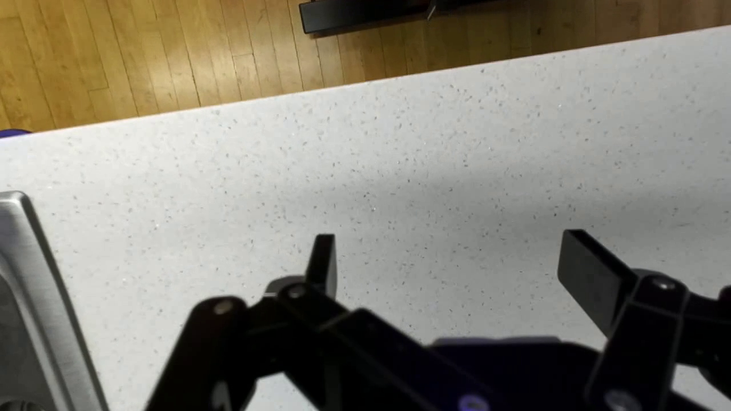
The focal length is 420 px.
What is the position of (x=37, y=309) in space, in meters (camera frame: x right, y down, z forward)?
(-0.286, 0.089, 0.362)

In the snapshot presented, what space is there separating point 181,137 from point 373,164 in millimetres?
152

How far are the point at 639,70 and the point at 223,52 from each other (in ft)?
3.467

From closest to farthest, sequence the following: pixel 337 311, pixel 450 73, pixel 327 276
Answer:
pixel 337 311
pixel 327 276
pixel 450 73

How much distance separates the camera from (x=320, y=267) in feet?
0.430

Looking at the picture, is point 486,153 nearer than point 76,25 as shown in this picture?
Yes

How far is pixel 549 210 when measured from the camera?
347 millimetres

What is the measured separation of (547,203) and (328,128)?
0.622 feet

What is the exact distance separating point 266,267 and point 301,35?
93.0 cm

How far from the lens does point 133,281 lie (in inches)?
13.93

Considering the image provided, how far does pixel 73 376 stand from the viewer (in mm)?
374

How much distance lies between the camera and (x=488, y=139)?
1.093ft

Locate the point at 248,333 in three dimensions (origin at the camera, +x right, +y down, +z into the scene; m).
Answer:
(-0.031, 0.033, 0.109)

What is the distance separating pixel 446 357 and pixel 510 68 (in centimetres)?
28.6

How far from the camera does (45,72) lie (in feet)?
3.759

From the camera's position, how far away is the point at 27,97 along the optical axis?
1.163 metres

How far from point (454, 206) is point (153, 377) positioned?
305mm

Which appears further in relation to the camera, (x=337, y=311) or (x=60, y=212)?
(x=60, y=212)

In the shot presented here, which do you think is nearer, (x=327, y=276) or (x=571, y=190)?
(x=327, y=276)

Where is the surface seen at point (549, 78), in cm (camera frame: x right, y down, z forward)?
(14.0, -9.9, 32.4)

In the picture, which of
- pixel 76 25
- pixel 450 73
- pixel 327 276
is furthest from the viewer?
pixel 76 25

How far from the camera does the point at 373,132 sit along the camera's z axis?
1.084 ft

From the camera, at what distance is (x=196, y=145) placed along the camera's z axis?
33.0cm
